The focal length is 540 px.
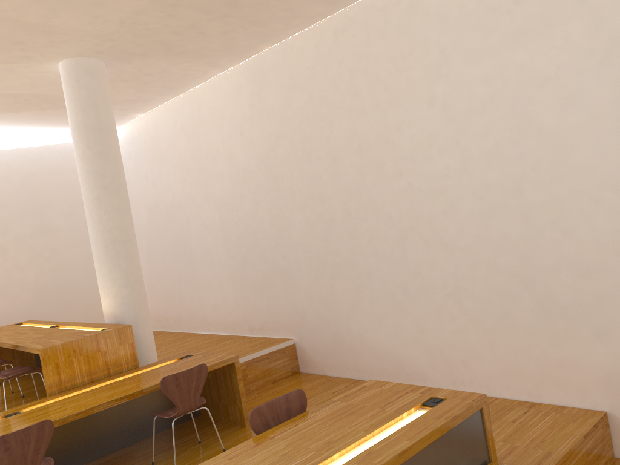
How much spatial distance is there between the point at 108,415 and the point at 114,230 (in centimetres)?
170

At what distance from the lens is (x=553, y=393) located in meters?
3.86

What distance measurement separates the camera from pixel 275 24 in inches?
196

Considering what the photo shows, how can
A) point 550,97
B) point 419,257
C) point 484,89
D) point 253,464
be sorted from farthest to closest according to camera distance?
1. point 419,257
2. point 484,89
3. point 550,97
4. point 253,464

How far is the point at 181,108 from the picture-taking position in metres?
6.98

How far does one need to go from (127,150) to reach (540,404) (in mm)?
6748

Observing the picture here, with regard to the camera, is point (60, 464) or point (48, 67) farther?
point (48, 67)

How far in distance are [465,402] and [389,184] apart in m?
2.43

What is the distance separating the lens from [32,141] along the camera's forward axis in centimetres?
790

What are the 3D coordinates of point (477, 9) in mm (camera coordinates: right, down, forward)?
(1212, -1615, 3886)

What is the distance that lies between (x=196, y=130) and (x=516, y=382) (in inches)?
186

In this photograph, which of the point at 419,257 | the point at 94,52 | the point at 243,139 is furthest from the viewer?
the point at 243,139

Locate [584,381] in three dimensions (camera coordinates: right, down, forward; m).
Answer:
(1.89, 1.03, 3.69)

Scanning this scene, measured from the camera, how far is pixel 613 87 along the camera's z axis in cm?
332

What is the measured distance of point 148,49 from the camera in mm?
5208

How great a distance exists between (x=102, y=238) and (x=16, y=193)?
10.8 feet

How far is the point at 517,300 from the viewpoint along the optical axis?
397cm

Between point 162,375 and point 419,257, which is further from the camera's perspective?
point 419,257

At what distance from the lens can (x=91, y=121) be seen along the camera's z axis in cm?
513

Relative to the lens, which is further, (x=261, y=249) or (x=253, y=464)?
(x=261, y=249)

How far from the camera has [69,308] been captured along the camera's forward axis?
787cm

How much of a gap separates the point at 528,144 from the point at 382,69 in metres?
1.45

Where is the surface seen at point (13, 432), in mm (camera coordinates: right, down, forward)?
(-1713, 1151, 3097)
